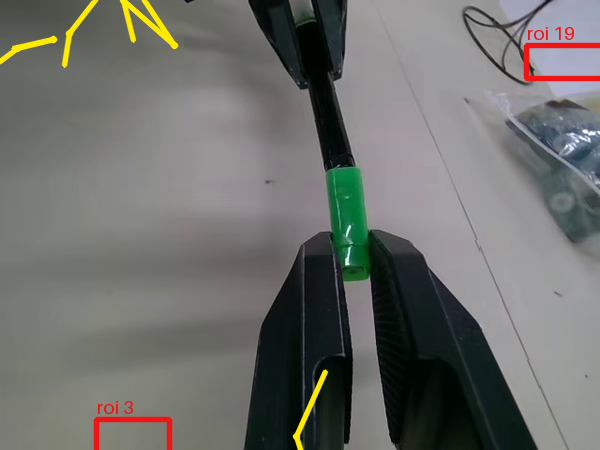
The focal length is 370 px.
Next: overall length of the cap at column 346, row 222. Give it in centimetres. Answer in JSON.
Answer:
{"value_cm": 3.3}
